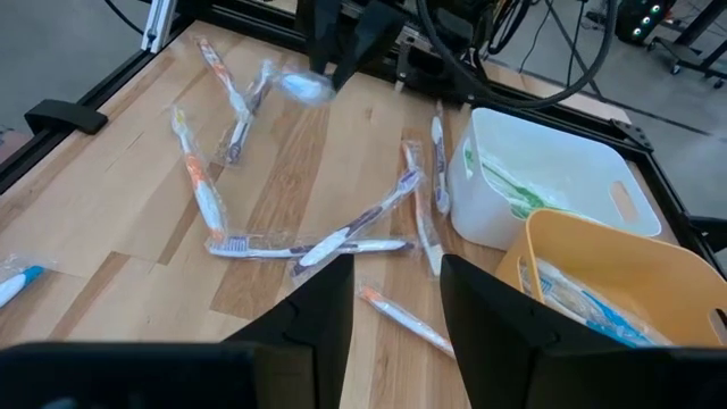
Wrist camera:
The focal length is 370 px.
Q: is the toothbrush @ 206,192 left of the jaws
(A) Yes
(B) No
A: A
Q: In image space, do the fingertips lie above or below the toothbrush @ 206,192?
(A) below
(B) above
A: A
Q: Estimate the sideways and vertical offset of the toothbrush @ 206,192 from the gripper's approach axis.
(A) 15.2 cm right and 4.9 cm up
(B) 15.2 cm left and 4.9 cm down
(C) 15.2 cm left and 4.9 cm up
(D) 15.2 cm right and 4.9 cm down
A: B
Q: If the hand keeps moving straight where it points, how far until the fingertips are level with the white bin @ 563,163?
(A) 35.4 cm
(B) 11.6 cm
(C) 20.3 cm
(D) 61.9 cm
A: A
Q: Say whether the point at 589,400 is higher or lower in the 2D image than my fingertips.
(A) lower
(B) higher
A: A
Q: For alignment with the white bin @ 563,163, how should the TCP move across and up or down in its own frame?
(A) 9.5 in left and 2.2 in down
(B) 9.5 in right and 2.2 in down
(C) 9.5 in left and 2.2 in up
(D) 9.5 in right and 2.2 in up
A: B
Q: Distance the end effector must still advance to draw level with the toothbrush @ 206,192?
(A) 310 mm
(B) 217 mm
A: B
